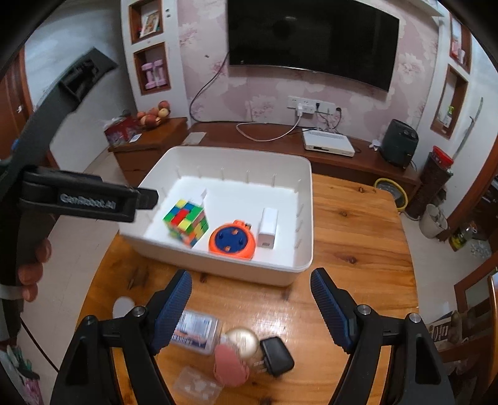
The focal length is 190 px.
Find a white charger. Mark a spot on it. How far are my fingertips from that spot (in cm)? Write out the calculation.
Where the fingertips would meet: at (253, 273), depth: about 12.9 cm
White charger: at (268, 229), depth: about 29.4 cm
Ahead = object depth - fingertip depth = 29.4 - 12.9 = 16.5 cm
Right of the fingertips: about 2.4 cm
Down from the fingertips: about -2.2 cm
Distance = sqrt(ahead^2 + right^2 + down^2) = sqrt(16.5^2 + 2.4^2 + (-2.2)^2) = 16.8 cm
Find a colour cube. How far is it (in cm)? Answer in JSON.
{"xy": [187, 223], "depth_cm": 29.1}
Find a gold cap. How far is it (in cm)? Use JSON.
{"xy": [242, 340], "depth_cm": 21.7}
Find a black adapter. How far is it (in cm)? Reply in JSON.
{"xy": [276, 357], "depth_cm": 19.7}
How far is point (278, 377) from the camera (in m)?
0.195
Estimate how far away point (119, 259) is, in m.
0.302
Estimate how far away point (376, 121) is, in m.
1.033
